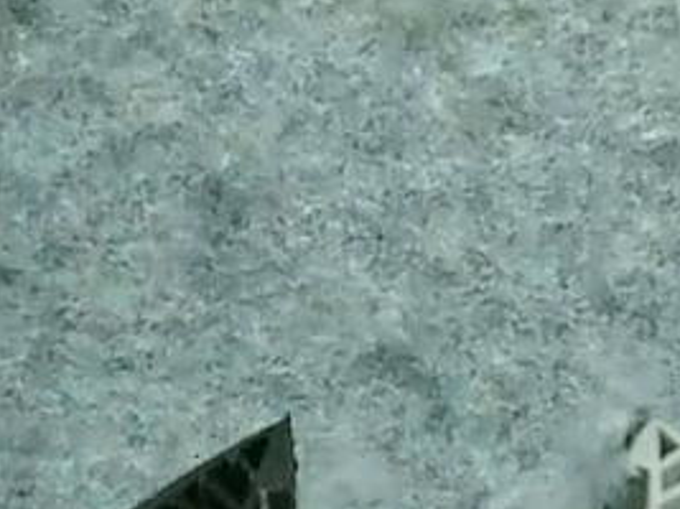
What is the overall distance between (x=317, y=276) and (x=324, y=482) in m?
0.028

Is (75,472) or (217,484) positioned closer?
(217,484)

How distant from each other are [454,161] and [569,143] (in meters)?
0.016

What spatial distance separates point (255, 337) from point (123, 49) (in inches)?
1.64

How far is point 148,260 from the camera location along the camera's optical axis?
0.154 meters

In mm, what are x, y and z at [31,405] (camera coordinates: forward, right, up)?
(154, -41, -20)

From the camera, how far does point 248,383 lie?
0.154 meters

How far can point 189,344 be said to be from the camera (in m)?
0.154

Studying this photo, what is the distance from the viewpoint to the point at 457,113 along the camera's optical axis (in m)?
0.154

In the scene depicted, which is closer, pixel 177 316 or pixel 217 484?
pixel 217 484

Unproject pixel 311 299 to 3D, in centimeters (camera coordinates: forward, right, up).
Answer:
(15.4, -0.4, -0.6)

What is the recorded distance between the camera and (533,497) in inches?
6.10

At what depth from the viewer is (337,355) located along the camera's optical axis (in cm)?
15.4

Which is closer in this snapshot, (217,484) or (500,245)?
(217,484)

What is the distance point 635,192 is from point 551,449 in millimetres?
37

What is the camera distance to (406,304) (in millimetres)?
154

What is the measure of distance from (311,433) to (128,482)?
25mm

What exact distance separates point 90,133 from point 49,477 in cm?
4.6

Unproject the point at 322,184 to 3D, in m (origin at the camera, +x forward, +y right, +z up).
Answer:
(0.154, -0.002, 0.009)

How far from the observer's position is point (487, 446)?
15.5 cm

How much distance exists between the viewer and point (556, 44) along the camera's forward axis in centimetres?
15.3
